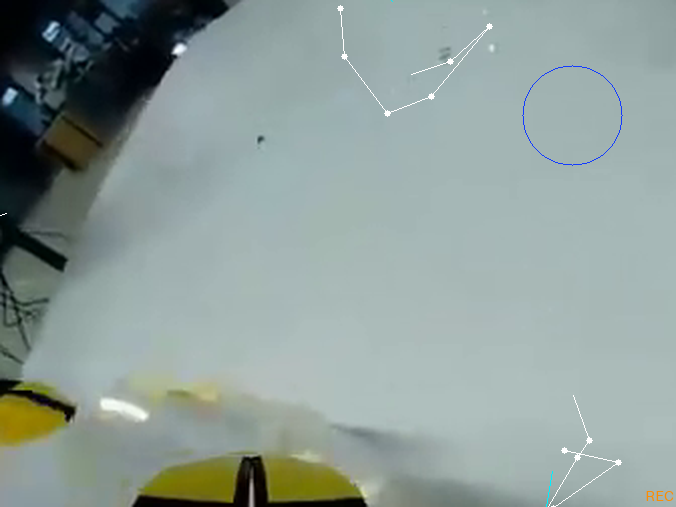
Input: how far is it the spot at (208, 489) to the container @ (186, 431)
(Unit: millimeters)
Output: Approximately 227 mm
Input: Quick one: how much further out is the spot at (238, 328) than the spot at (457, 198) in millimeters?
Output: Approximately 53 mm
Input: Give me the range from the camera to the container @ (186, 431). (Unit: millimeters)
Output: Approximately 284 mm
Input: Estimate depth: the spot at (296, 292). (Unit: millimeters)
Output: Approximately 297 mm
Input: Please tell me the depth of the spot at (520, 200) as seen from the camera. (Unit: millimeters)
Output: Approximately 232 mm
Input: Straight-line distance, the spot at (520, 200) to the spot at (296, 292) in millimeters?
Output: Approximately 162 mm
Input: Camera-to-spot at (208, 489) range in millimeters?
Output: Approximately 86 mm
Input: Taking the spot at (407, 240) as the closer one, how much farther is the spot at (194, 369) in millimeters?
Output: Approximately 52 mm
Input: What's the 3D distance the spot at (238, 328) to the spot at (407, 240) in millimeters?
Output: Approximately 143 mm
